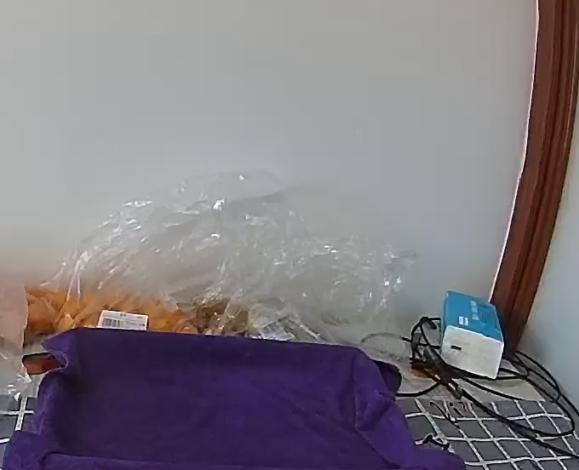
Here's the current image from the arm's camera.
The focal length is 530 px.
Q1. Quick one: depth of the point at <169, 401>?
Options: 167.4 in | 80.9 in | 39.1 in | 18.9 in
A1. 18.9 in

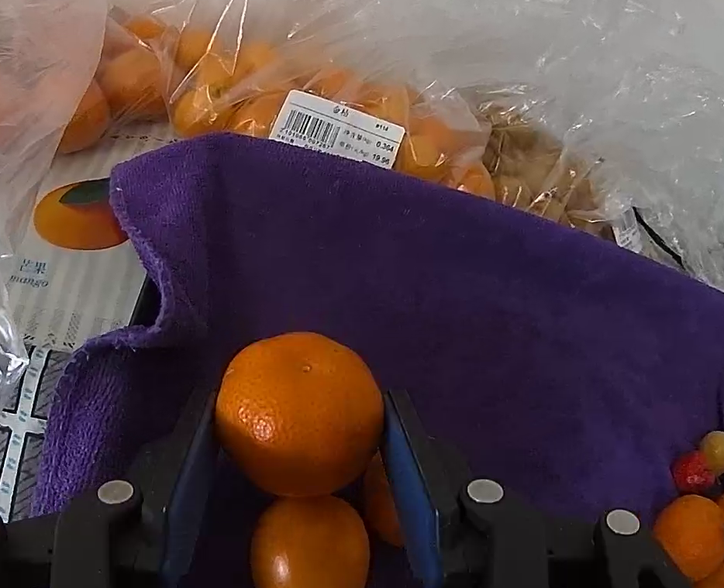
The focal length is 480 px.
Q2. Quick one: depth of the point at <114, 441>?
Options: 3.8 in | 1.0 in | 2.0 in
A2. 3.8 in

